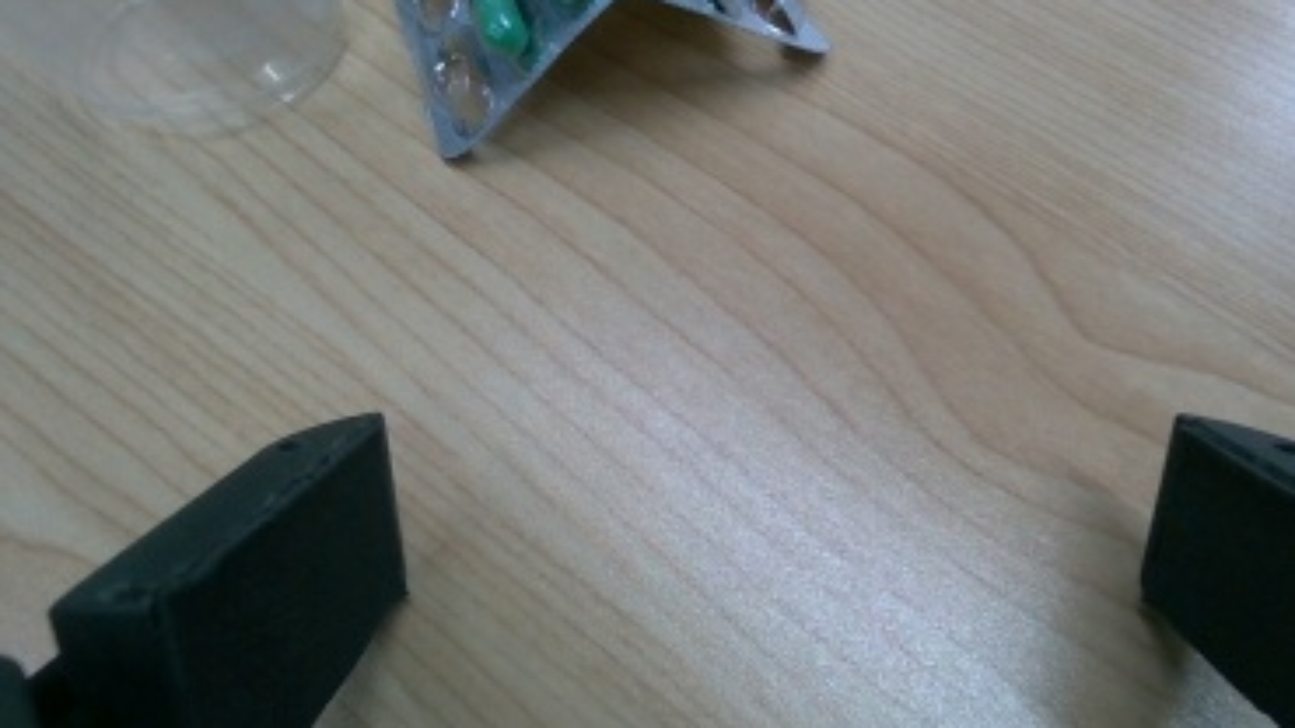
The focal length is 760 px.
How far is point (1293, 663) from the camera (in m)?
0.066
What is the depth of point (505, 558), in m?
0.098
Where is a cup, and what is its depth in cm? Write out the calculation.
Location: (180, 54)
Endpoints: (33, 56), (337, 56)
Span in the image = 337 - 33 = 304 px
Real span ≈ 5.6 cm
Distance = focal length * real span / span in the image = 760 * 5.6 / 304 = 14.0 cm
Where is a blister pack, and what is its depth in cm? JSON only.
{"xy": [488, 26], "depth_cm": 11.5}
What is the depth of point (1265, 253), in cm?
11.7
